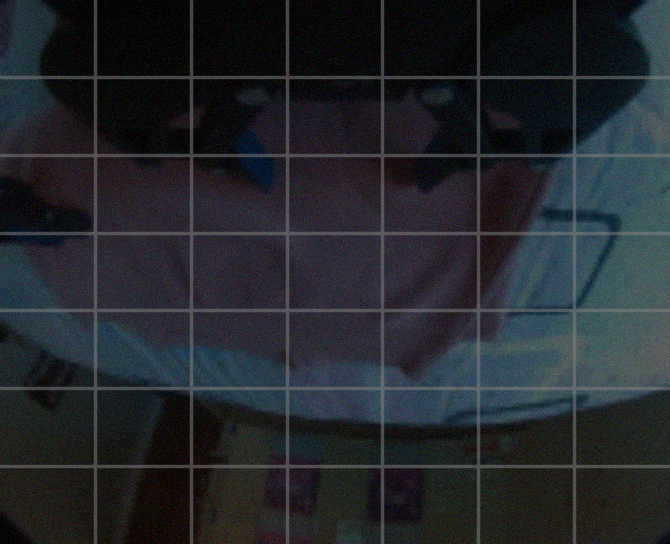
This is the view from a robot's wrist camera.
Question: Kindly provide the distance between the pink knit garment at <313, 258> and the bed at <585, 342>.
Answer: 31.3 cm

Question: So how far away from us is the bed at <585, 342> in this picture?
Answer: 26.3 cm

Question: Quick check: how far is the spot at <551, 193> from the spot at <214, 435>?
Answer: 333.9 cm

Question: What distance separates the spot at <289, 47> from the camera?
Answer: 4.6 cm

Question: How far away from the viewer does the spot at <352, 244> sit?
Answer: 20.0 cm

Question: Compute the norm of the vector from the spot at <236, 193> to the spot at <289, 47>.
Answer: 13.9 cm

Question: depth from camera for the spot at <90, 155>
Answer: 15.8 cm

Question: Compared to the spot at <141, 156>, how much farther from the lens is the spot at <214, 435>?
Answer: 250.3 cm

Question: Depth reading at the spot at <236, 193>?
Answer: 17.5 cm

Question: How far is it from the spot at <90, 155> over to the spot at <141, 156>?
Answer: 14.2 cm

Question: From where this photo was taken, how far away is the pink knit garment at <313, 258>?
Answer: 20.7 cm

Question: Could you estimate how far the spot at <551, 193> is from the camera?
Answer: 16.6 cm

